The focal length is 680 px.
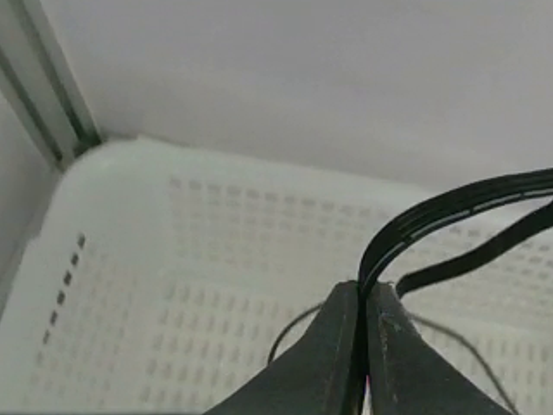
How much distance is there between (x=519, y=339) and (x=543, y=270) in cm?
6.8

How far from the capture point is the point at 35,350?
0.344 metres

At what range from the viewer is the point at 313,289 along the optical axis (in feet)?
1.468

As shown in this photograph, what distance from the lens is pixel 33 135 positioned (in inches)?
18.40

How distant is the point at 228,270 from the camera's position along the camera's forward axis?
44.7 cm

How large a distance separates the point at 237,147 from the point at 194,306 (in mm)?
106

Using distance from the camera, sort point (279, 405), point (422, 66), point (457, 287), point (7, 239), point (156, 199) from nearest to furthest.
point (279, 405) → point (422, 66) → point (156, 199) → point (457, 287) → point (7, 239)

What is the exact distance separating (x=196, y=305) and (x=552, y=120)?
0.814 ft

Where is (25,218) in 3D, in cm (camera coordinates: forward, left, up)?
(49.3, 17.1, -0.8)

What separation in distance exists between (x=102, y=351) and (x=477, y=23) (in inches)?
10.95

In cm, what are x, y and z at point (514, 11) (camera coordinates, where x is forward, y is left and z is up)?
(26.5, -9.6, 7.9)

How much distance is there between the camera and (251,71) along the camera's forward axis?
364mm

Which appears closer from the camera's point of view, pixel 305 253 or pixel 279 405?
pixel 279 405

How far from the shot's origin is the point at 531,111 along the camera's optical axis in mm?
316

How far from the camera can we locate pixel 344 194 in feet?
1.231

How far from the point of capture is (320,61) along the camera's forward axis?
33.6cm

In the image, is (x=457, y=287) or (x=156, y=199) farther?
(x=457, y=287)
